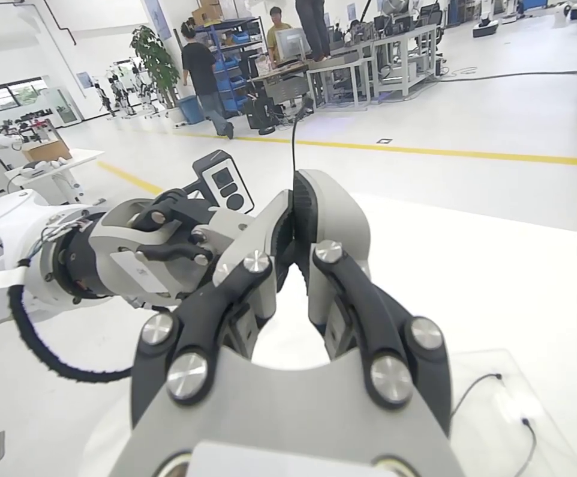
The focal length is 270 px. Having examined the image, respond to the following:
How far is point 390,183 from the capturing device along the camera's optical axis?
187.7 centimetres

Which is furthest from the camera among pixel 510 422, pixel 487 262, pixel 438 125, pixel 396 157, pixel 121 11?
pixel 121 11

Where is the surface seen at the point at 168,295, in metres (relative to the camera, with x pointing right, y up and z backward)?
(-0.079, -0.035, -0.188)

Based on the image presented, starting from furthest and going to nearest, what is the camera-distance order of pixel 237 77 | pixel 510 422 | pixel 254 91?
pixel 237 77 → pixel 254 91 → pixel 510 422

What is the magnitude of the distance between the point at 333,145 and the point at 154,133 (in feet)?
13.26

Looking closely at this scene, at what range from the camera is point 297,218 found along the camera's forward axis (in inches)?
4.67

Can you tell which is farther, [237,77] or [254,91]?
[237,77]

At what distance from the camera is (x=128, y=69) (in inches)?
218.71

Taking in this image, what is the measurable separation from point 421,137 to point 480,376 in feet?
8.15

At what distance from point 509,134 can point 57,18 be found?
327.78 inches

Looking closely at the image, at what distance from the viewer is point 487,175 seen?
167.4 cm

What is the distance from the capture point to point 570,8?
3.69 metres

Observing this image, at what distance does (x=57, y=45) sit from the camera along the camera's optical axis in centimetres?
517.3

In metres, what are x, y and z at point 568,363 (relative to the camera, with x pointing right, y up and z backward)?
(0.283, -0.120, -0.295)

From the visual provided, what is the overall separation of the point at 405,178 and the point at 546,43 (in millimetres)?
4321

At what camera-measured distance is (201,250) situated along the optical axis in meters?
0.15

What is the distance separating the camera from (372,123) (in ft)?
9.51

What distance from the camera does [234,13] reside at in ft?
12.45

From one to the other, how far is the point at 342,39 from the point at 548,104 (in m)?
2.56

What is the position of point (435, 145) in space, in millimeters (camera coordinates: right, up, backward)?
(1248, 794, -2121)

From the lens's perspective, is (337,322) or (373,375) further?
(337,322)

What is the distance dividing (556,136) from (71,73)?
27.212 feet

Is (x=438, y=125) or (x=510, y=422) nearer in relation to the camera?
(x=510, y=422)
